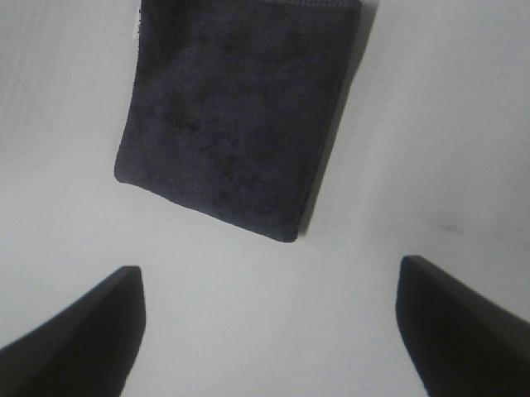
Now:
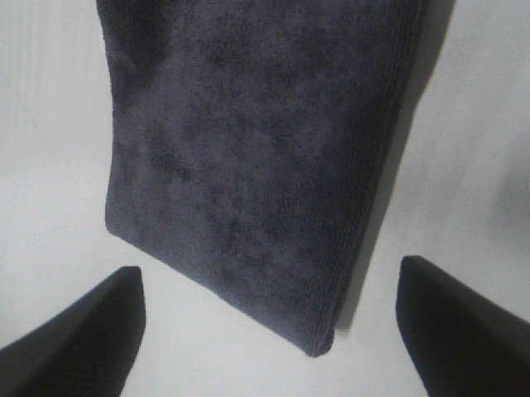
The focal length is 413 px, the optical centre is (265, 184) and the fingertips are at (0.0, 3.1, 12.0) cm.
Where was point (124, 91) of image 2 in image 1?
[148, 67]
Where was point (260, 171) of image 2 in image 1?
[254, 120]
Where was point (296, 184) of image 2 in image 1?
[279, 126]
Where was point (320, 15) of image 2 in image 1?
[300, 25]
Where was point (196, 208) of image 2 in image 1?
[200, 150]
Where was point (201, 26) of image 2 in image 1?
[217, 27]
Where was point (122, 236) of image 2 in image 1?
[130, 178]
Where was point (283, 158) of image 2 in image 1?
[271, 111]
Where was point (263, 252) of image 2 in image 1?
[253, 174]
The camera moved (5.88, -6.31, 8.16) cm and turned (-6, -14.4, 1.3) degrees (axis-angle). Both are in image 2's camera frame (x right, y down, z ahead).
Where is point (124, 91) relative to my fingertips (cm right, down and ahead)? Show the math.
In image 1: (148, 67)
Lens distortion: small
Corrected for the turn = (148, 67) rotated by (6, 14.4, -1.3) degrees = (250, 26)
Disparity in x = 250 - 124 = 126 px
Pixels from centre = 250 - 265 = -15 px
Depth = (focal length * move right - pixels from centre * move ahead) / disparity = (413 * 5.88 - (-15) * 8.16) / 126 = (2428.44 - (-122.4)) / 126 = 2550.84 / 126 = 20.2 cm
Right of the camera = (x - centre x) * depth / focal length = (124 - 265) * 20.2 / 413 = -6.9 cm
Down from the camera = (y - centre y) * depth / focal length = (91 - 184) * 20.2 / 413 = -4.5 cm
Offset = (right, down, depth) - fingertips = (-6.9, -4.5, 20.2) - (0.0, 3.1, 12.0) = (-6.9, -7.6, 8.2) cm
Between the fingers? no
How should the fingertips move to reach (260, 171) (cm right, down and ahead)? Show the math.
In image 1: (254, 120)
Lens distortion: small
Corrected for the turn = (254, 120) rotated by (6, 14.4, -1.3) degrees = (358, 71)
Disparity in y = 71 - 171 = -100 px
Pixels from centre = 71 - 184 = -113 px
Depth = (focal length * move down - pixels from centre * move ahead) / disparity = (413 * (-6.31) - (-113) * 8.16) / (-100) = (-2606.03 - (-922.08)) / (-100) = -1683.95 / (-100) = 16.8 cm
Right of the camera = (x - centre x) * depth / focal length = (260 - 265) * 16.8 / 413 = -0.2 cm
Down from the camera = (y - centre y) * depth / focal length = (171 - 184) * 16.8 / 413 = -0.5 cm
Offset = (right, down, depth) - fingertips = (-0.2, -0.5, 16.8) - (0.0, 3.1, 12.0) = (-0.2, -3.6, 4.8) cm
Between the fingers? no
